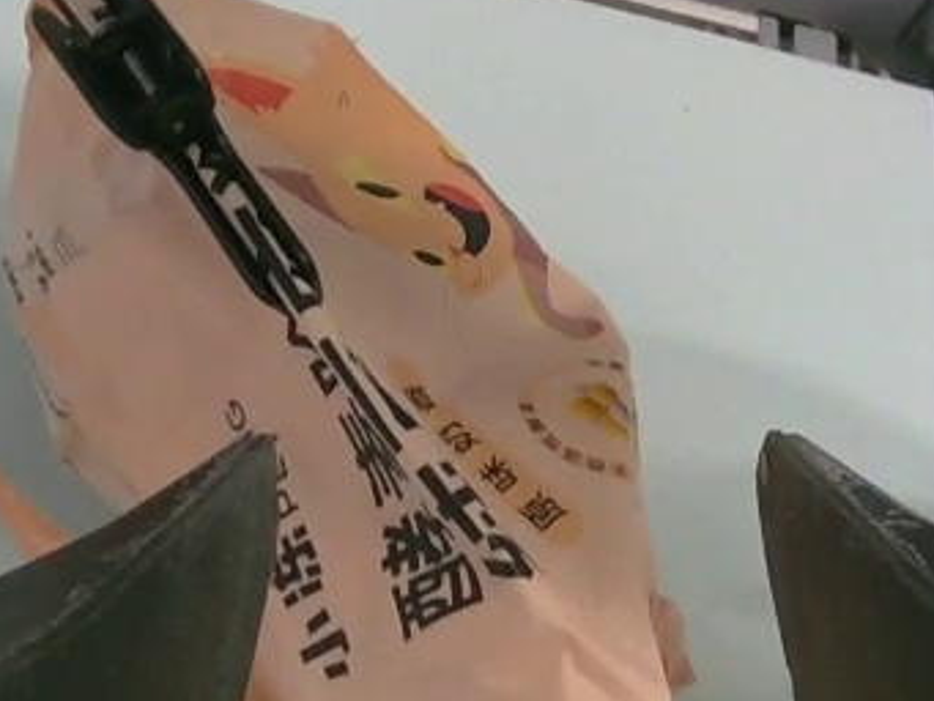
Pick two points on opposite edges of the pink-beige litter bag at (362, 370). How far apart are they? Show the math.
Real size ~ 13.7 cm
Edges: (99, 489), (571, 277)
Size in pixels = sqrt((571 - 99)**2 + (489 - 277)**2) = 517 px
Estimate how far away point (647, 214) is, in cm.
42.7
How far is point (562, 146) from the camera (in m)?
0.43
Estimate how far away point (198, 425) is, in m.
0.25
